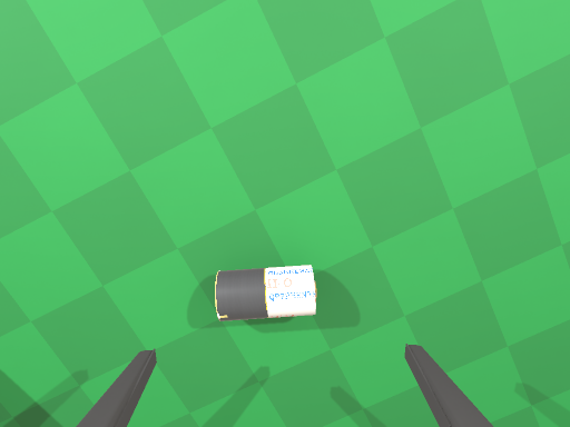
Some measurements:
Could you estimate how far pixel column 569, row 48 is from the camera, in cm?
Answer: Approximately 18.6 cm
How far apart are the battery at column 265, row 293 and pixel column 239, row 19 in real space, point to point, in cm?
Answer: Approximately 13.2 cm
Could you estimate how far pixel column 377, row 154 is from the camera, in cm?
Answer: Approximately 19.6 cm
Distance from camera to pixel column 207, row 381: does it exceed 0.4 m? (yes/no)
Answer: No
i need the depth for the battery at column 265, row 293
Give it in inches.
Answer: Approximately 7.3 in
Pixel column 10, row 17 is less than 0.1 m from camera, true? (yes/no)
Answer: No
